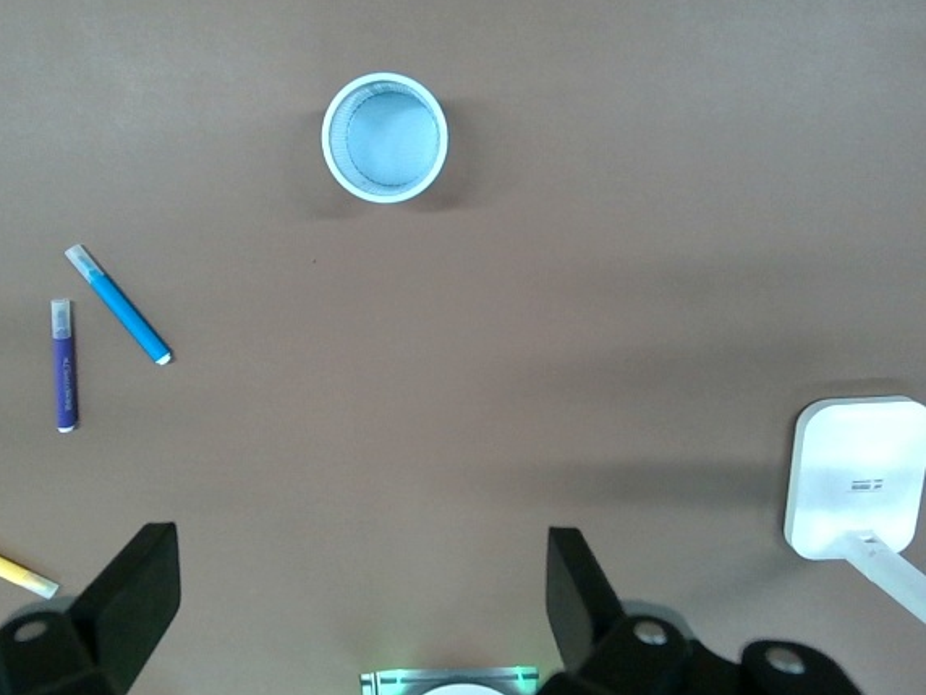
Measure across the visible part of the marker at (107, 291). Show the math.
Real size ≈ 13.5 cm
Opposite edges: (71, 248), (167, 362)
Size in pixels = √((167 - 71)² + (362 - 248)²) = 149 px
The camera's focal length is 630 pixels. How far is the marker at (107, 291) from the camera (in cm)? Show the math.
Distance from the camera = focal length · real size / size in pixels = 630 · 13.5 / 149 = 57.1 cm
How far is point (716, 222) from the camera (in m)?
0.55
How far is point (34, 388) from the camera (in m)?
0.61
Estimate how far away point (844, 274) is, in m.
0.56
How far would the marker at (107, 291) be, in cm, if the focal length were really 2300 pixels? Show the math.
Distance from the camera = focal length · real size / size in pixels = 2300 · 13.5 / 149 = 208.4 cm
